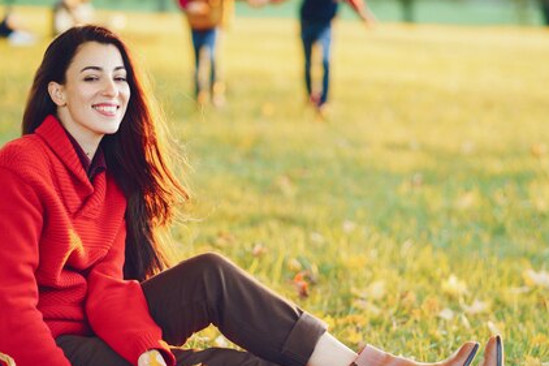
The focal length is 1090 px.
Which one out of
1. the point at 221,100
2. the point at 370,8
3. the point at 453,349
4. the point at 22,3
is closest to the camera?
the point at 453,349

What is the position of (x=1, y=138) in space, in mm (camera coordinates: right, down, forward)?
(-2153, -349, 8610)

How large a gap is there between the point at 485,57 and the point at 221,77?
25.4 feet

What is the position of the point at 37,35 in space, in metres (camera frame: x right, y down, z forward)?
(-4.54, -2.81, 20.82)

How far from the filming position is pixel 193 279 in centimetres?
335

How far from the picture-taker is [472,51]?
74.9 feet

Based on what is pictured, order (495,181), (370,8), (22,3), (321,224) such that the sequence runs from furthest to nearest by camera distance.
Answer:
1. (370,8)
2. (22,3)
3. (495,181)
4. (321,224)

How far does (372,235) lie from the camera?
6.22m

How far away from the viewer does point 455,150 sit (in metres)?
9.53

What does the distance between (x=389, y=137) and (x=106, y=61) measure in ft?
22.5

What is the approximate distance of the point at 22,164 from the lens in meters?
3.20

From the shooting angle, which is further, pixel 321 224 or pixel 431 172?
pixel 431 172

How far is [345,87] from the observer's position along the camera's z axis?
47.6 ft

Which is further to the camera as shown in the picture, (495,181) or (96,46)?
(495,181)

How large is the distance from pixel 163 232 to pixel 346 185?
13.0ft

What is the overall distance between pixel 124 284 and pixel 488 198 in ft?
14.4

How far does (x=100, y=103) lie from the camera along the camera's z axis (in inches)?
135

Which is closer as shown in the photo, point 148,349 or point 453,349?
point 148,349

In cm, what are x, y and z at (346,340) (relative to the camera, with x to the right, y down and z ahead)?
(29, 64, 439)

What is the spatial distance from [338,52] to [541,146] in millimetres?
12041

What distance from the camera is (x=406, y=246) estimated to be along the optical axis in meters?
5.92

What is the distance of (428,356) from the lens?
431cm

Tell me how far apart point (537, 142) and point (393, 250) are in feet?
14.9
